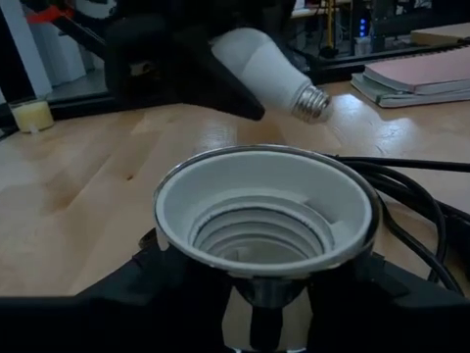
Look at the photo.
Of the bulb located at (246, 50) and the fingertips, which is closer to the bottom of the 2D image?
The fingertips.
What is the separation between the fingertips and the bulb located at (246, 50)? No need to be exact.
6 in.
